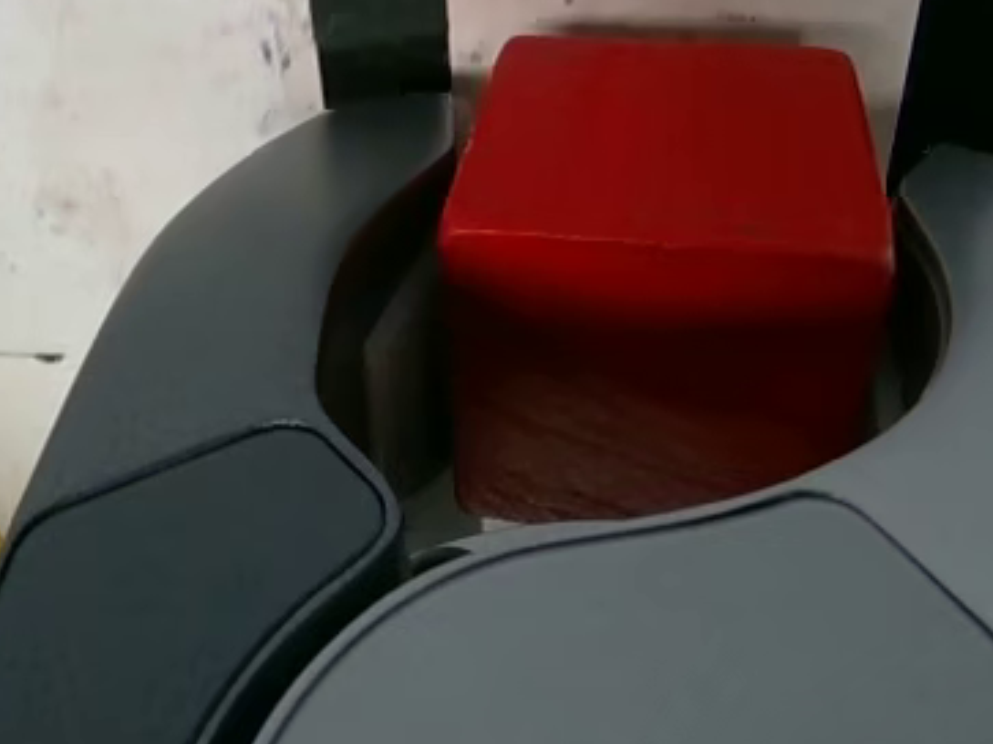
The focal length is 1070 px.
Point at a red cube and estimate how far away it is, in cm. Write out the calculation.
Position in the image: (663, 239)
Edges: (447, 280), (890, 280)
Span in pixels = 890 − 447 = 443 px
Real span ≈ 3.9 cm
Depth = focal length × real span / span in pixels = 1070 × 3.9 / 443 = 9.4 cm
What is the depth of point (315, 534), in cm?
6.9
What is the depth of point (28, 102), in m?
0.151
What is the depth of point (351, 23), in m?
0.141
